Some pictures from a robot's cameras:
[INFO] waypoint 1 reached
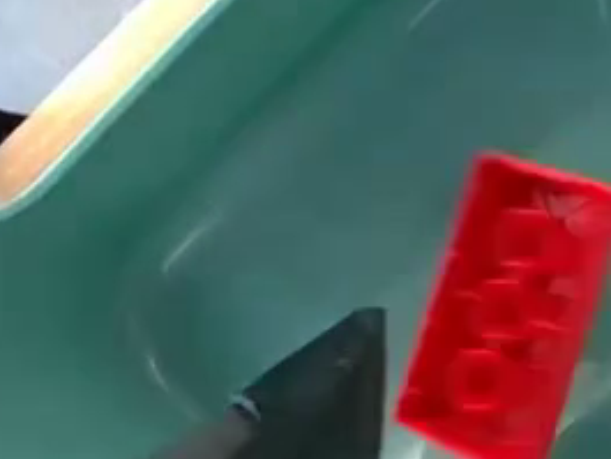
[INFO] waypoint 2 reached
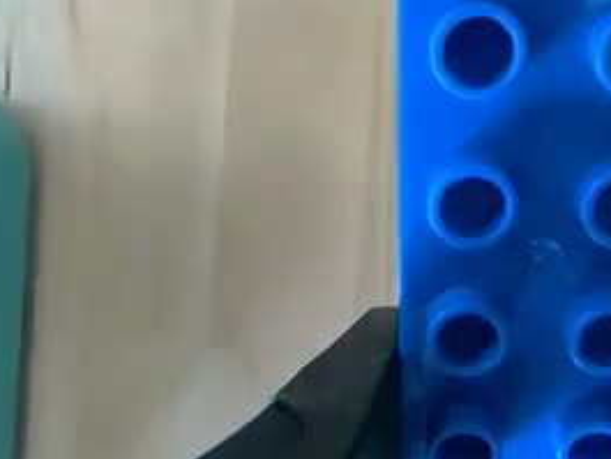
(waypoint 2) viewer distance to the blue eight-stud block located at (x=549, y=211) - 78 millimetres
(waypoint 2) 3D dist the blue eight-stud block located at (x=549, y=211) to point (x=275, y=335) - 169 millimetres
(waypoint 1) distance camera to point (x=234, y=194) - 198 millimetres
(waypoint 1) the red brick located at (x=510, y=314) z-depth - 134 millimetres
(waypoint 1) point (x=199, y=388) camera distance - 204 millimetres
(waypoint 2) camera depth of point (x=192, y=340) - 248 millimetres
